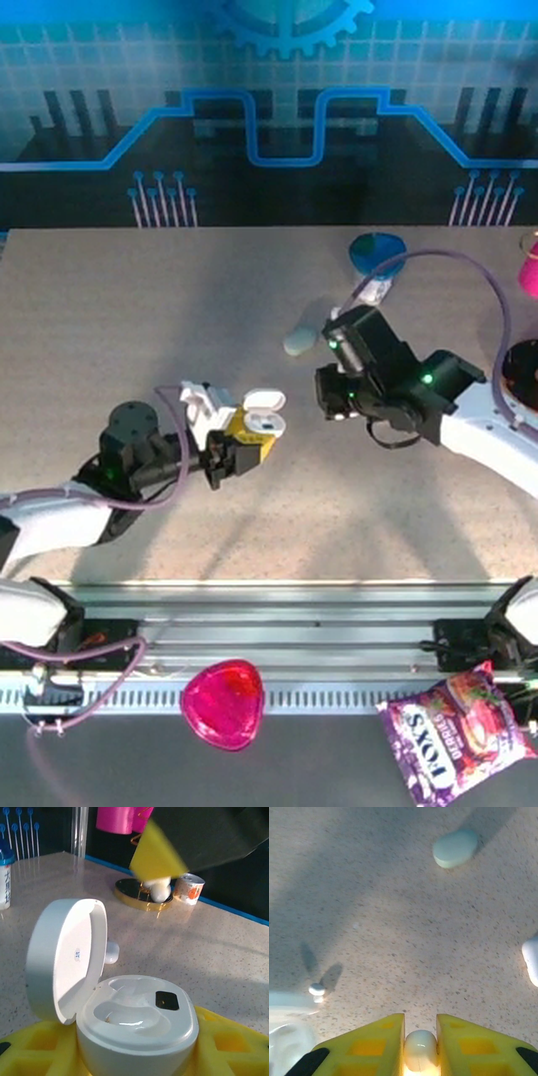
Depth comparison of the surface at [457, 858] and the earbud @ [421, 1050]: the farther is the surface at [457, 858].
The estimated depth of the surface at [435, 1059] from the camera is 83 millimeters.
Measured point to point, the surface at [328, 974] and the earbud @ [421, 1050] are 260 millimeters apart.
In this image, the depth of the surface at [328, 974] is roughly 316 millimeters.
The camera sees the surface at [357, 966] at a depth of 308 millimeters.
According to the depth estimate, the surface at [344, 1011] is 299 millimeters from the camera.
